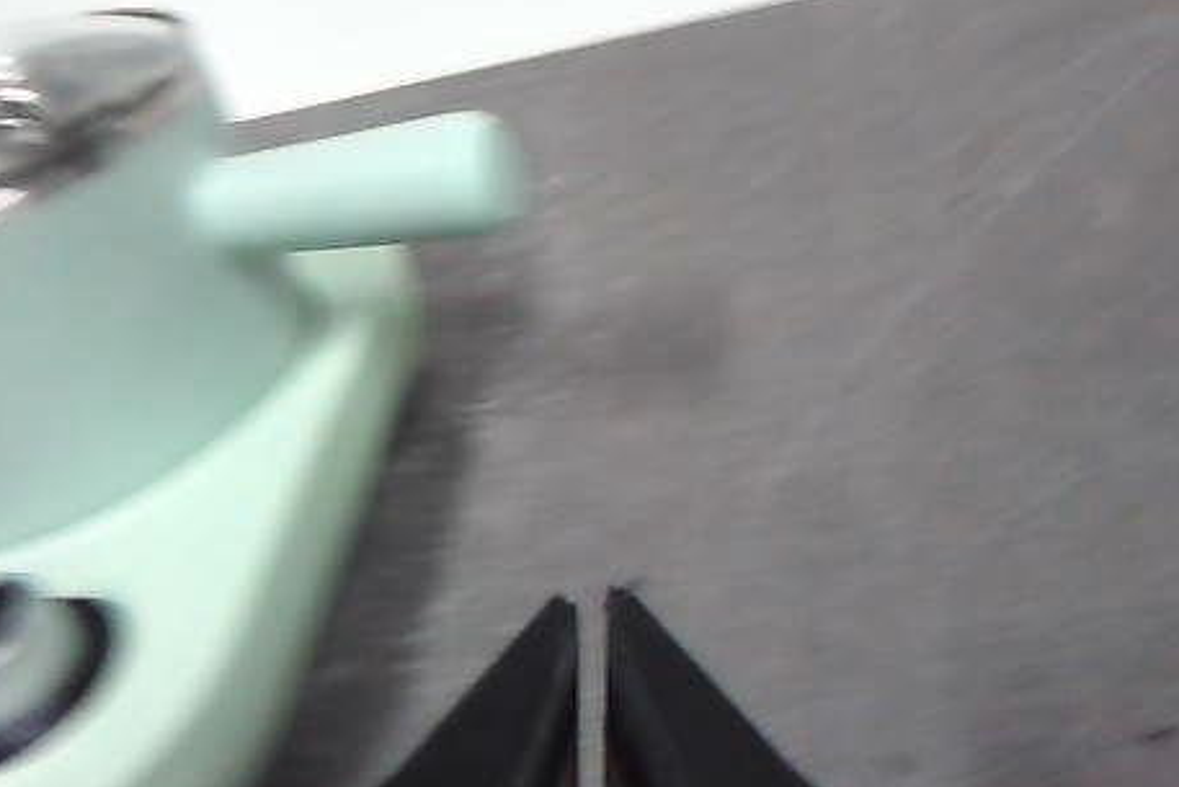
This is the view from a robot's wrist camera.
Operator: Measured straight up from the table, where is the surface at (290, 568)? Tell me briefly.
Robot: Its height is 4.2 cm.
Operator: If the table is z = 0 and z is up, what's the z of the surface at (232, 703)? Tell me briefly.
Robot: It's 4.2 cm up.
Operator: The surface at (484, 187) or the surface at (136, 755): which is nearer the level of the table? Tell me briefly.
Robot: It's the surface at (136, 755).
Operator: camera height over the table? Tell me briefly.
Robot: It's 21.9 cm up.
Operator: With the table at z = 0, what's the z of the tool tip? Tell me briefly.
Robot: The tips are 13.0 cm up.
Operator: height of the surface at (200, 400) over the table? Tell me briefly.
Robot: Its height is 6.9 cm.
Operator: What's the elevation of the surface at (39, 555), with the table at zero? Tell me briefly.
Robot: It's 5.4 cm up.
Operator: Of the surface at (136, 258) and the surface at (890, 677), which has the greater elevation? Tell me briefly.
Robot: The surface at (136, 258) is higher.
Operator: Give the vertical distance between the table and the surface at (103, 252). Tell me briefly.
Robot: Its height is 11.8 cm.
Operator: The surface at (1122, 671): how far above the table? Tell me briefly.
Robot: It's 0.0 cm up.
